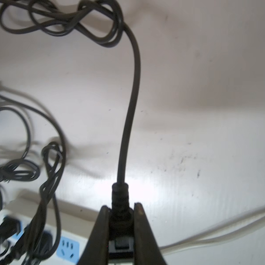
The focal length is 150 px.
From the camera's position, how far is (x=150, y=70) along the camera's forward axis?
0.539 feet

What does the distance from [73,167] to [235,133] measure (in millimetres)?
197

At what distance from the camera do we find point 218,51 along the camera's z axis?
6.08 inches

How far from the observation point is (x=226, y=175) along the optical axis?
0.174m

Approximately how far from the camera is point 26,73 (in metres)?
0.183

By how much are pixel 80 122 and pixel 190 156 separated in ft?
0.447

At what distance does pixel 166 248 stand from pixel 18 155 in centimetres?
24.1

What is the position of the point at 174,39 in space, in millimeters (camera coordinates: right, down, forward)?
(43, -90, 157)

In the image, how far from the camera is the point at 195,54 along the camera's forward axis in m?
0.157

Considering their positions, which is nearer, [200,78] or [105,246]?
[105,246]

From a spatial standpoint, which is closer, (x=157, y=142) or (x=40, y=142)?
(x=157, y=142)

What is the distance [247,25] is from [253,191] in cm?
15.5

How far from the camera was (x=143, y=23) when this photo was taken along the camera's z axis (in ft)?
0.515

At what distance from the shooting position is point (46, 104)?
0.187 metres

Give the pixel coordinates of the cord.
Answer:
(135, 91)

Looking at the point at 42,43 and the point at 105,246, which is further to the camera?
the point at 42,43

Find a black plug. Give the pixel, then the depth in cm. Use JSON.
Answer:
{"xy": [120, 216], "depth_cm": 8.4}

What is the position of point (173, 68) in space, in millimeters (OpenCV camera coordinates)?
(42, -63, 162)

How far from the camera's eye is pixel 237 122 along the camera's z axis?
16.3 cm
